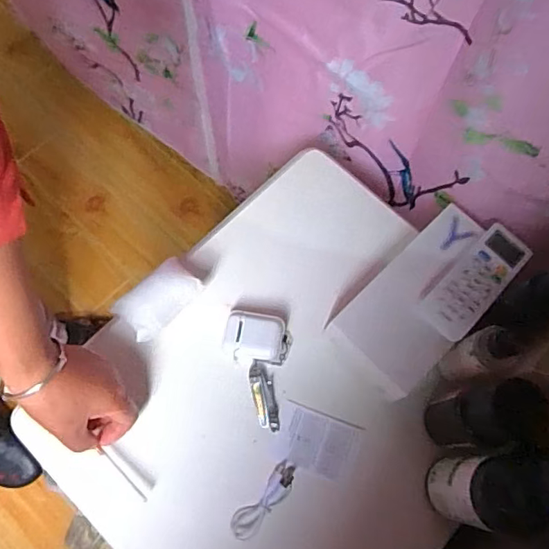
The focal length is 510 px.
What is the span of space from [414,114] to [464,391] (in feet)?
0.916

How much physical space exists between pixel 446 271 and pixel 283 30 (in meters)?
0.314

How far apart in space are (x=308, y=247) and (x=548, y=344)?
25.8cm

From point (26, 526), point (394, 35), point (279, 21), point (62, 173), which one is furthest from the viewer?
point (62, 173)

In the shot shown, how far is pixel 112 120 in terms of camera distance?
3.892 ft

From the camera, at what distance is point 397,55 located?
48.5 centimetres

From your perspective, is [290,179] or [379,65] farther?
[290,179]

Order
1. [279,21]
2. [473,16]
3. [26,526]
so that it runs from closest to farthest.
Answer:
[473,16]
[279,21]
[26,526]

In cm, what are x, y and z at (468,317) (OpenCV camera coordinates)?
(17.3, 3.8, 45.7)

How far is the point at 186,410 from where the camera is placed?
50.7cm

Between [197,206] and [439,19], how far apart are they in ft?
2.397

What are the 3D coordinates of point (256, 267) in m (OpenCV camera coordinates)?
(-0.019, -0.008, 0.558)

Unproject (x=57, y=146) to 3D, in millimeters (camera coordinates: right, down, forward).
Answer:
(-491, -290, 1164)

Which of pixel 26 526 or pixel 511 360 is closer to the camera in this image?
pixel 511 360

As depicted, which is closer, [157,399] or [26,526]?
[157,399]

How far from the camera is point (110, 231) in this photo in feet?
3.563

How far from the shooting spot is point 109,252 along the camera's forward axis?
1.072 m

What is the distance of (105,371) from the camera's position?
0.442 meters

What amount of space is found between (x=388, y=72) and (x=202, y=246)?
25.9cm

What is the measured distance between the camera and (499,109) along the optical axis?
1.439 feet

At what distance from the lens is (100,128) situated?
1180 millimetres

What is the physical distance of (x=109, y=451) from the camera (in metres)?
0.475

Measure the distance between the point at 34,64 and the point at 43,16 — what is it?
31.9 cm
